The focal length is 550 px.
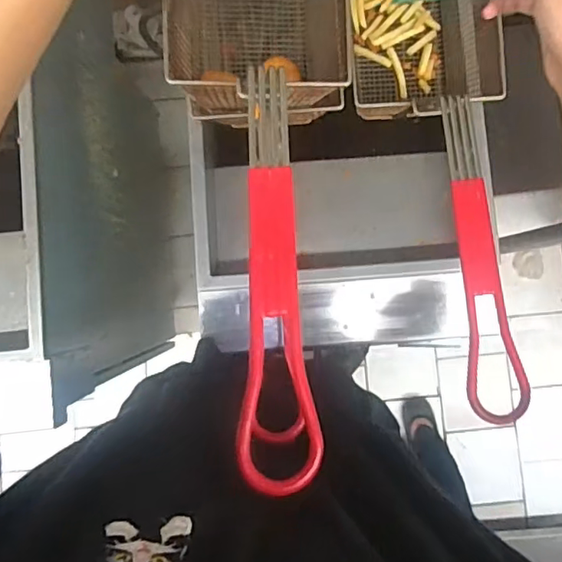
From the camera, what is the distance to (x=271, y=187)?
365 mm

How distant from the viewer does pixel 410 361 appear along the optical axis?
1472mm

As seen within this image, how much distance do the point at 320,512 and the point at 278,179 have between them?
0.207 m

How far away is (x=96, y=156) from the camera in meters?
0.943

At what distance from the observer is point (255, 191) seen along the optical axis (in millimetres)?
364

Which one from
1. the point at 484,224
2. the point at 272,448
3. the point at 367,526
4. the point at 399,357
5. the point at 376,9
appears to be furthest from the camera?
the point at 399,357

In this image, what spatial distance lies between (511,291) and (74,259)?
3.880ft

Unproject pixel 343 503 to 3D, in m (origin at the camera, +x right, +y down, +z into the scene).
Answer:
(0.040, 0.136, 0.353)

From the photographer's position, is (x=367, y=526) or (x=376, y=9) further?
(x=376, y=9)

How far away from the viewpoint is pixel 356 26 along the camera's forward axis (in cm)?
68.1

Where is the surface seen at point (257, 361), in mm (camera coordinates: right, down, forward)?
(-13, 47, 343)

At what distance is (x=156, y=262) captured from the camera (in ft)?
4.279

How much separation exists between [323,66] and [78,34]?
0.503m

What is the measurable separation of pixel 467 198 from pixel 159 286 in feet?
3.116

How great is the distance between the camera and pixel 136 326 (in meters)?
1.247

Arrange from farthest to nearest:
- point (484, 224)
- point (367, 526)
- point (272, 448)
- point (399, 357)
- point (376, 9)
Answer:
point (399, 357)
point (376, 9)
point (484, 224)
point (272, 448)
point (367, 526)

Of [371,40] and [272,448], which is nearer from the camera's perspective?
[272,448]

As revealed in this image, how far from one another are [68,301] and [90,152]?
0.270m

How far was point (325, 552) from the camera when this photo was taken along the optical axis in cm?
29.3

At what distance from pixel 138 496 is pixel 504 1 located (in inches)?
16.76

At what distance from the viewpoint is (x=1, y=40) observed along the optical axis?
29.1cm

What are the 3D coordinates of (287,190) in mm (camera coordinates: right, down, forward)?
(5, -63, 371)

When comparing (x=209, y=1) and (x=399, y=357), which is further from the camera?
(x=399, y=357)
